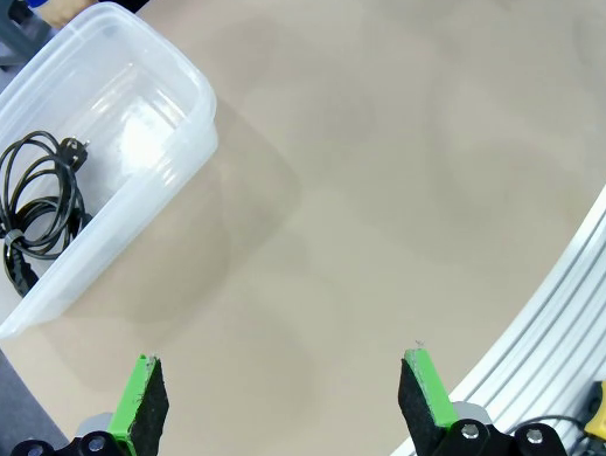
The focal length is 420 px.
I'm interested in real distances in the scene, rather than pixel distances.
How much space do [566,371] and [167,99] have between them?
65.9cm

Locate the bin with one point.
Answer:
(197, 95)

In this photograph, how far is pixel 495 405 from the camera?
1.706 feet

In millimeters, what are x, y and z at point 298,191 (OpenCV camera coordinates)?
(-5, -38, 439)

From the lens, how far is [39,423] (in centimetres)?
127.9

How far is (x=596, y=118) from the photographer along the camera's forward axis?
0.43 m

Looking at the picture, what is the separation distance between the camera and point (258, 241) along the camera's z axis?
1.421 feet

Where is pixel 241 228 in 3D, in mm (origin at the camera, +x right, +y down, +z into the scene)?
(-64, 0, 436)

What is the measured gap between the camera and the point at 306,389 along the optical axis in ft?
1.33

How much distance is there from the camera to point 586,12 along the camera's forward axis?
1.507 feet

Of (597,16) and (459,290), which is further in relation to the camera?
(597,16)

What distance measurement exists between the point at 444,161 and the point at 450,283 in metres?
0.13

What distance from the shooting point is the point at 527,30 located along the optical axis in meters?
0.46

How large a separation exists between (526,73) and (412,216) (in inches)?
9.55

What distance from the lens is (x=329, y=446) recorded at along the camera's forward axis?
0.39 metres

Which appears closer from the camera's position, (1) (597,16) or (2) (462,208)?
(2) (462,208)

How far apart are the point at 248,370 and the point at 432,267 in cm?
21.6
